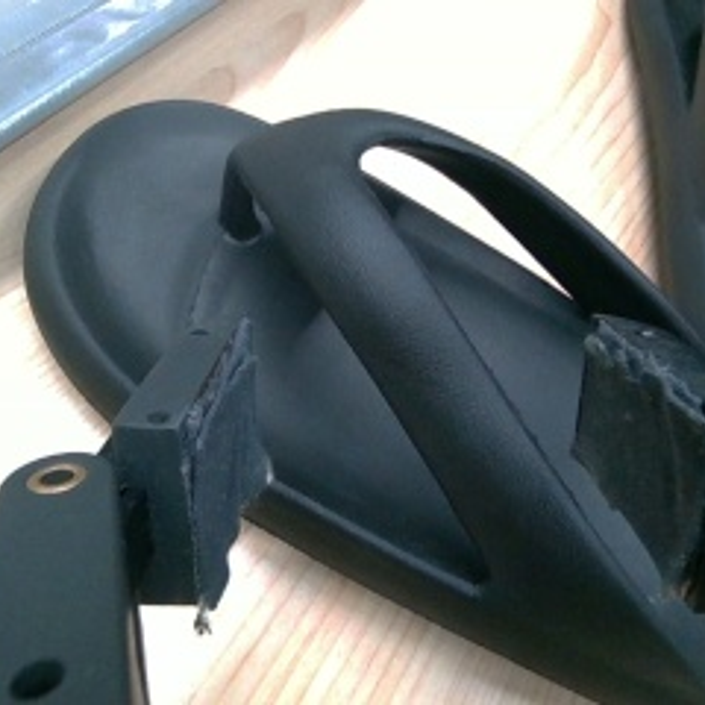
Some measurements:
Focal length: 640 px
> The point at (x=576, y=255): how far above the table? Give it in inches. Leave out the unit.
1.6
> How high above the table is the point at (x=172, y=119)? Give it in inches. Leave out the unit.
0.7
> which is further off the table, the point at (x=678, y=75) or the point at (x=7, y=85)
point at (x=678, y=75)
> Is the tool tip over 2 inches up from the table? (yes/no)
yes
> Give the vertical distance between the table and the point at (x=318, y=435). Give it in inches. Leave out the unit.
0.8
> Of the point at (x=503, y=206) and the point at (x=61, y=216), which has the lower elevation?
point at (x=61, y=216)
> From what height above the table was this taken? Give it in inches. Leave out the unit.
6.9
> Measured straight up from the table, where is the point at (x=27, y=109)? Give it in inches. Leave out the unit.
0.0
